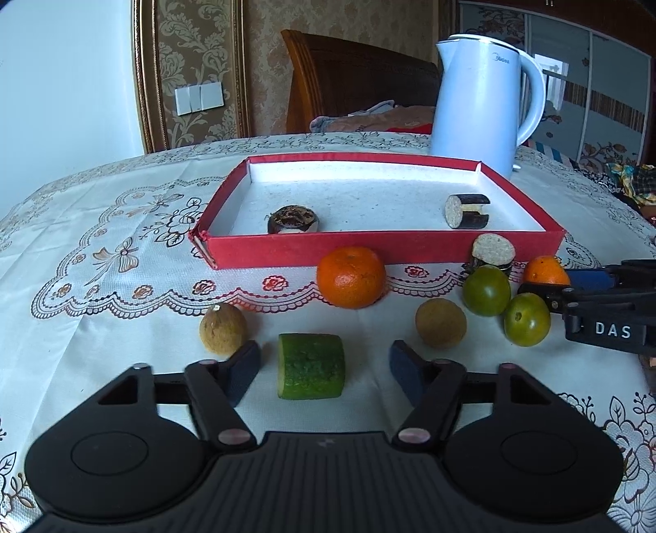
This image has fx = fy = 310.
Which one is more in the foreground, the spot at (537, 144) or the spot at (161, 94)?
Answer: the spot at (161, 94)
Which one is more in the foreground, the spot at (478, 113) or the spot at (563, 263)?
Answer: the spot at (563, 263)
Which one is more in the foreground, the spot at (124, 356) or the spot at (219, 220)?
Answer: the spot at (124, 356)
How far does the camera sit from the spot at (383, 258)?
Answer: ~22.8 cm
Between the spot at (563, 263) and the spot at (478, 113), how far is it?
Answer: ~26.5 cm
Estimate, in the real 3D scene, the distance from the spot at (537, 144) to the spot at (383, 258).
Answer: ~232.1 cm
